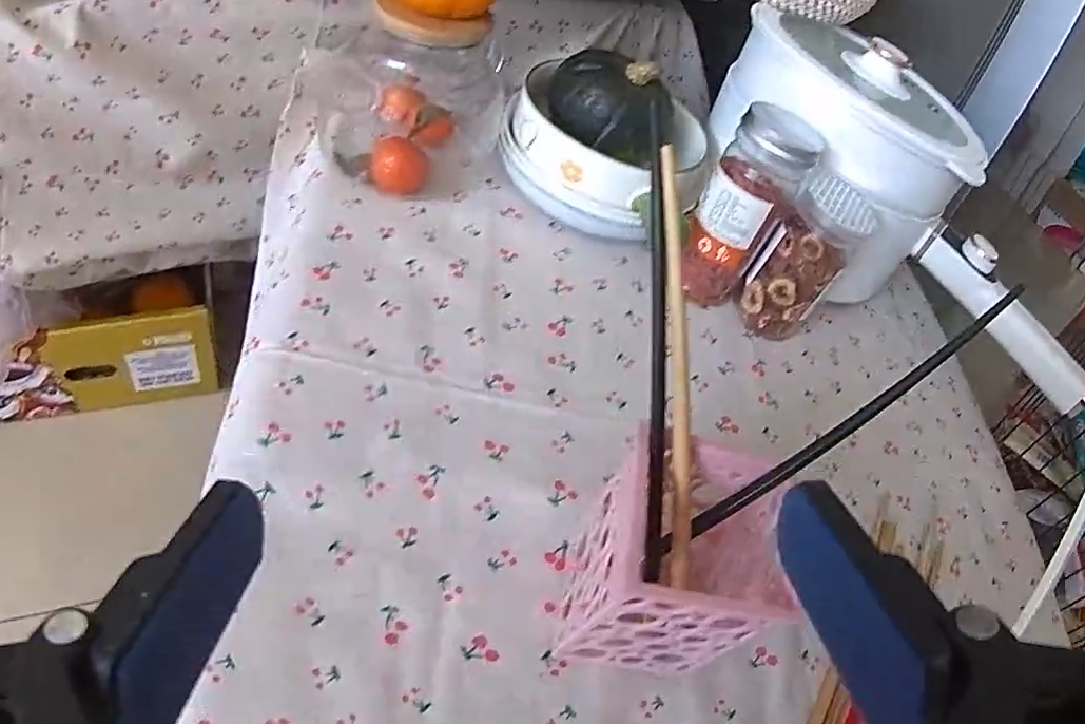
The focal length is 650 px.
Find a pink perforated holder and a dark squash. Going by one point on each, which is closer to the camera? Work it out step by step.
Pink perforated holder: pixel (625, 623), depth ≈ 23.1 cm
Dark squash: pixel (601, 99), depth ≈ 43.9 cm
Depths: 23.1 < 43.9
Answer: pink perforated holder
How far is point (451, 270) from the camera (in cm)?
41.8
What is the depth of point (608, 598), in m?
0.223
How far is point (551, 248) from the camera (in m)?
0.462
